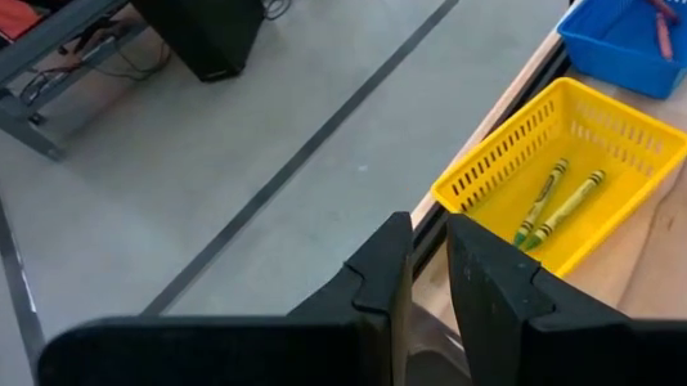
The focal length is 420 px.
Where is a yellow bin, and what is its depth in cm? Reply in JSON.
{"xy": [493, 167], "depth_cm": 34.8}
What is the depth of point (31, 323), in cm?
160.0
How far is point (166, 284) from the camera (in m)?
1.50
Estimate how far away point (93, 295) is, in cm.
158.7
